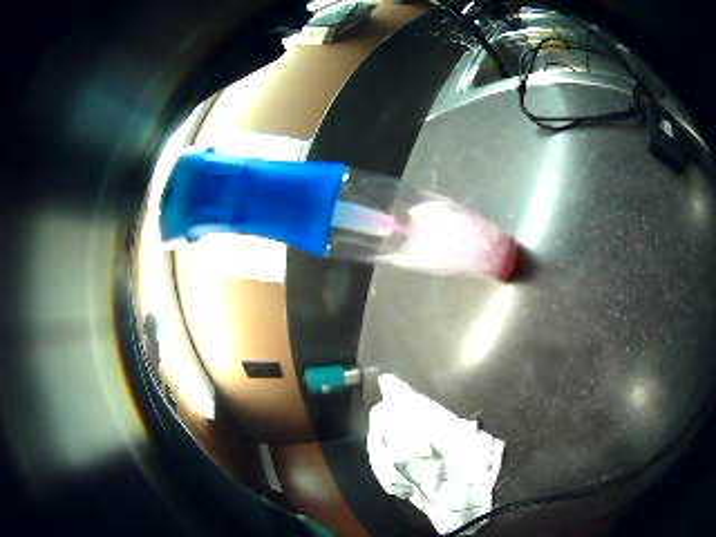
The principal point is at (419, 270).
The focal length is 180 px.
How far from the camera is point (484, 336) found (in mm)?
184

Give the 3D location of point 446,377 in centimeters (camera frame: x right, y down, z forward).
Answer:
(3.5, 14.3, 21.8)

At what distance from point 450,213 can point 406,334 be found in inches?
9.97

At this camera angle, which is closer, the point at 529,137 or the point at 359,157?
the point at 529,137

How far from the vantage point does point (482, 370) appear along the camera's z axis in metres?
0.178

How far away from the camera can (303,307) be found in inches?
14.71

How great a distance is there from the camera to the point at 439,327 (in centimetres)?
24.2

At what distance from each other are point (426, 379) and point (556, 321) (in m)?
0.205

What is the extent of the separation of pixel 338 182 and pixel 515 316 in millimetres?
176

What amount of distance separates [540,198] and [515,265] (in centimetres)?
7.2

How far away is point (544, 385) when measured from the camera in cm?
11.8

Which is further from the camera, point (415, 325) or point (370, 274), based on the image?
point (370, 274)

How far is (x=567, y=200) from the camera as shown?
12.2 centimetres

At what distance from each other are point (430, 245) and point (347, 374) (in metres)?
0.551

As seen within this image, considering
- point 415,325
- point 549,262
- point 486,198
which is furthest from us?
point 415,325

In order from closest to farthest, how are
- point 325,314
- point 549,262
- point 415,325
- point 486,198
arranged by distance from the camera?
point 549,262, point 486,198, point 415,325, point 325,314

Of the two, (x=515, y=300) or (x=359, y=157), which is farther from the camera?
(x=359, y=157)

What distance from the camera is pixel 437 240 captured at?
0.100 meters

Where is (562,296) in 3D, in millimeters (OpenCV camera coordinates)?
(120, 22, 123)

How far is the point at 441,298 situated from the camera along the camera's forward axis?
245 mm

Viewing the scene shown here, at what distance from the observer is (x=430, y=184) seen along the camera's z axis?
284 mm

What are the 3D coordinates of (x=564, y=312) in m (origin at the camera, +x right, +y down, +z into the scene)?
(0.121, 0.035, 0.120)

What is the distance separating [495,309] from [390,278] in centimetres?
23.2
